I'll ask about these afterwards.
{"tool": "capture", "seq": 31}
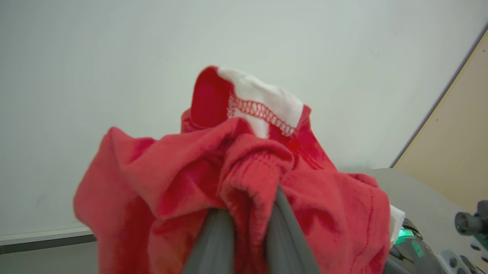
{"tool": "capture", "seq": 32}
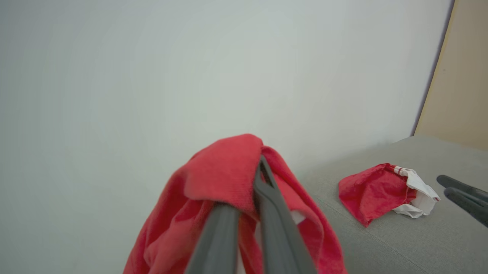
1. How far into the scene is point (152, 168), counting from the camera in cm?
Close to 50.0 cm.
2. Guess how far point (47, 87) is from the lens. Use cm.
Around 34.2 cm.
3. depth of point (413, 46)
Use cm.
The camera is 98.9 cm from point (413, 46).
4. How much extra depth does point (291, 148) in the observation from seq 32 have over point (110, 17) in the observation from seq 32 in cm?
40.2 cm farther.
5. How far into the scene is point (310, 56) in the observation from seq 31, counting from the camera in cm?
Estimated at 61.7 cm.
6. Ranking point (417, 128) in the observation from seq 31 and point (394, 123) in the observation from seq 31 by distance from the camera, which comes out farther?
It would be point (417, 128) in the observation from seq 31.
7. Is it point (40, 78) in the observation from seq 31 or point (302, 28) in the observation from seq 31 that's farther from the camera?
It's point (302, 28) in the observation from seq 31.
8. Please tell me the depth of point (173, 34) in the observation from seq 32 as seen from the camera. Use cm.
Approximately 42.6 cm.
